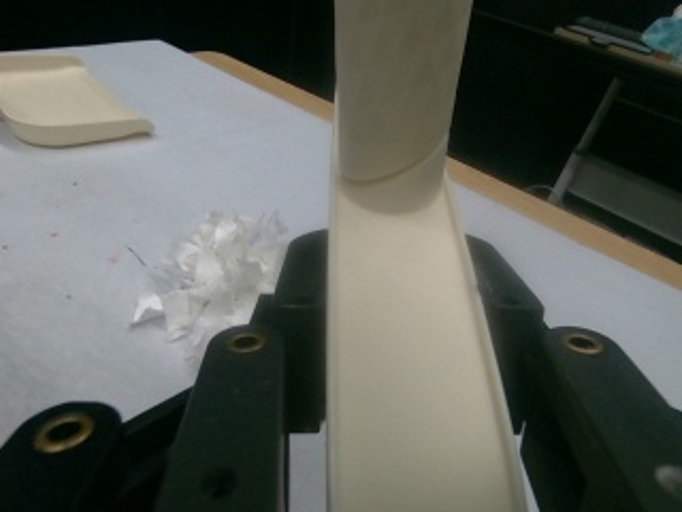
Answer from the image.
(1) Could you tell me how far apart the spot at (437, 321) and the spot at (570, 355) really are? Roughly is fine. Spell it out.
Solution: Twenty-one millimetres.
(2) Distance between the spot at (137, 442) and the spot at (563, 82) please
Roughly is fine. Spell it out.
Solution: One thousand seven hundred forty-four millimetres.
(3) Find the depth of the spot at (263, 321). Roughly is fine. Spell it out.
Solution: Eighty-two millimetres.
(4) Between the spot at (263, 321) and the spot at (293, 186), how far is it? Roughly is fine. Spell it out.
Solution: Three hundred fourteen millimetres.
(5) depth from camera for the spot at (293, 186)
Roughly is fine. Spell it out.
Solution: Three hundred eighty-seven millimetres.
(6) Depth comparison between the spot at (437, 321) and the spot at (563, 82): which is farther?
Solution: The spot at (563, 82).
